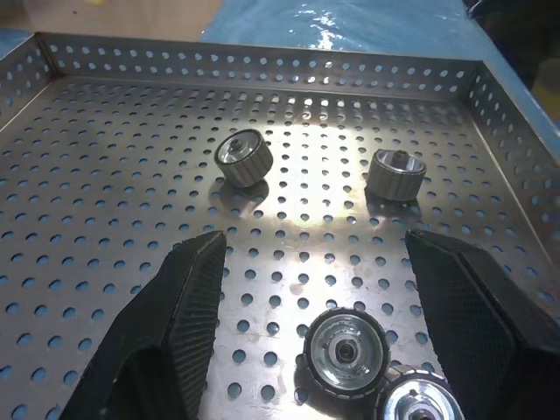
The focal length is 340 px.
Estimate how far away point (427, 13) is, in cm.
46.2
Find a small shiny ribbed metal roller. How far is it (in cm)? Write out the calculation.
Location: (243, 157)
Endpoints: (230, 136), (259, 180)
Size in the image = sqrt((259 - 230)**2 + (180 - 136)**2) = 53 px
True size ~ 3.7 cm
Distance = focal length * true size / size in the image = 340 * 3.7 / 53 = 23.7 cm
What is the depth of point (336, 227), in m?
0.214
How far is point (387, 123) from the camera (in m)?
0.289
